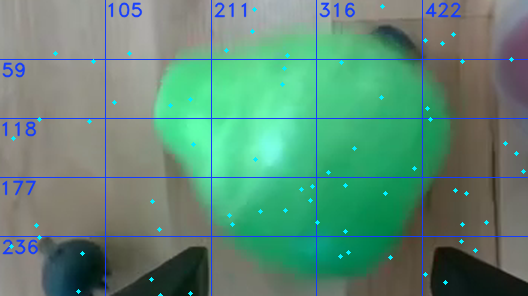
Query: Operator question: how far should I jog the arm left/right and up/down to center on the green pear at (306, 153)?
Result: 0.3 inches to the left, 1.2 inches up
